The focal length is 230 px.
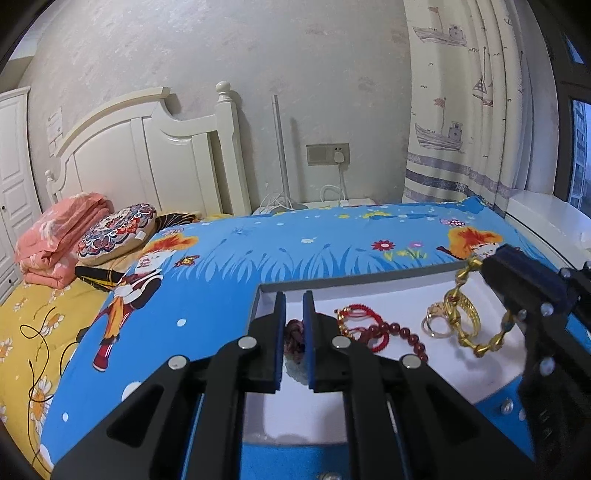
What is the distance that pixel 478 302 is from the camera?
0.686 feet

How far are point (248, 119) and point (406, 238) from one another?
0.767 meters

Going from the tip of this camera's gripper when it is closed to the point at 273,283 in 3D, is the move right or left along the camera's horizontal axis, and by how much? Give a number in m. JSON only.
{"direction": "left", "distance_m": 0.024}

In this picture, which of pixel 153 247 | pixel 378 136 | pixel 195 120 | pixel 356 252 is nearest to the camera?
pixel 356 252

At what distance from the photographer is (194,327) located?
241 mm

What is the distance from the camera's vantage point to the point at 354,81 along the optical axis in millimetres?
721

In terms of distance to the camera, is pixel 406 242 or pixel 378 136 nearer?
pixel 406 242

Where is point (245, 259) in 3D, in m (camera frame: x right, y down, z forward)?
(-0.079, 0.025, 0.359)

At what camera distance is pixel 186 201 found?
3.116 ft

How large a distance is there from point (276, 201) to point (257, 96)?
452mm

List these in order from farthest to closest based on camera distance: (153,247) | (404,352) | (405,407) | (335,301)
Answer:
(153,247)
(335,301)
(404,352)
(405,407)

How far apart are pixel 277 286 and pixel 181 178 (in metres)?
0.871

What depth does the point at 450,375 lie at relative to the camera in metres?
0.147

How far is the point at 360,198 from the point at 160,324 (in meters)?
0.910

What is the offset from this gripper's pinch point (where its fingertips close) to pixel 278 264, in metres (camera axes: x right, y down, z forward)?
(-0.024, -0.003, 0.210)

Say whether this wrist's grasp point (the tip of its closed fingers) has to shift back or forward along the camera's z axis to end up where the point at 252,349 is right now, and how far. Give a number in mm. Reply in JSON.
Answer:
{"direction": "back", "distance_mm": 53}

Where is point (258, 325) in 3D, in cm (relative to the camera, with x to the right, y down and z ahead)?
(-1.7, 3.8, 9.8)

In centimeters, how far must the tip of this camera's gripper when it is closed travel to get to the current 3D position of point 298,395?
10.0

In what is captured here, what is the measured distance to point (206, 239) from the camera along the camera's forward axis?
413 mm

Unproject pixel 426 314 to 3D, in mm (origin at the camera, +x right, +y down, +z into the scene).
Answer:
(141, 77, 207)

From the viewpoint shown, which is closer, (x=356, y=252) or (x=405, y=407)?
(x=405, y=407)

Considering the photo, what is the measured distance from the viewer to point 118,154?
0.815m

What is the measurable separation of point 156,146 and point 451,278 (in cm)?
110.3

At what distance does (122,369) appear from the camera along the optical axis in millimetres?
177

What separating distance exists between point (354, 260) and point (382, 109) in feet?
2.556

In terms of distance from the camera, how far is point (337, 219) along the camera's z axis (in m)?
0.448

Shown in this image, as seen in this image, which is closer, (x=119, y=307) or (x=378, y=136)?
(x=119, y=307)
